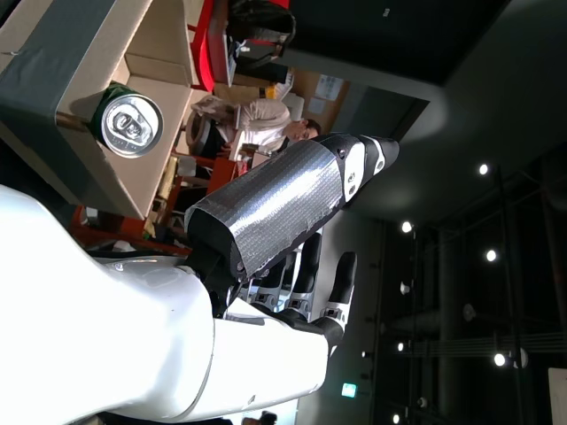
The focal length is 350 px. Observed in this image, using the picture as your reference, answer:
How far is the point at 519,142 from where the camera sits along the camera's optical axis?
12.948 feet

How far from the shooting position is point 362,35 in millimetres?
3342

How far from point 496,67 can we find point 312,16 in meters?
1.78

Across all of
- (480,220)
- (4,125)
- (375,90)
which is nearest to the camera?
(4,125)

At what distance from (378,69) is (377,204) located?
2.65m

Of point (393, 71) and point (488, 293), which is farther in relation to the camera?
point (488, 293)

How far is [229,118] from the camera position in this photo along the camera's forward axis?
7.974ft

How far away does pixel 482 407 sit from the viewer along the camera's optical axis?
13.558 ft

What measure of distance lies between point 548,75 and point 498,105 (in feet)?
1.62

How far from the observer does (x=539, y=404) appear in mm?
3477

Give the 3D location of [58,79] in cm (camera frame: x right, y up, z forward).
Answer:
(-17.5, 10.4, 26.6)

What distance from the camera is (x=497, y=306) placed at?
4370 mm

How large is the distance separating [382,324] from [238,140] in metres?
4.62

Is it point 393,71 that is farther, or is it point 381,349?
point 381,349

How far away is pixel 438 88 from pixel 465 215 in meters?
2.47

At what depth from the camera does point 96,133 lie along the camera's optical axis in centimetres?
26.7

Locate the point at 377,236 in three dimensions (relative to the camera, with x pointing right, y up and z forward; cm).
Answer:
(157.9, -39.7, 595.4)

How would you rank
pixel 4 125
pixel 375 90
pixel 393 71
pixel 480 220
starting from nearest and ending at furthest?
pixel 4 125 < pixel 393 71 < pixel 375 90 < pixel 480 220

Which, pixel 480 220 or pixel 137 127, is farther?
pixel 480 220

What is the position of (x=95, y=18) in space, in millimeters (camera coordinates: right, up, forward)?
(-161, 165, 290)

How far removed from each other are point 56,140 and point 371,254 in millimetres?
5909

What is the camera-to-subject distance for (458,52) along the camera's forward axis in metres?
3.24

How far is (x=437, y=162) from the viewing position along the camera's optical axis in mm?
4546
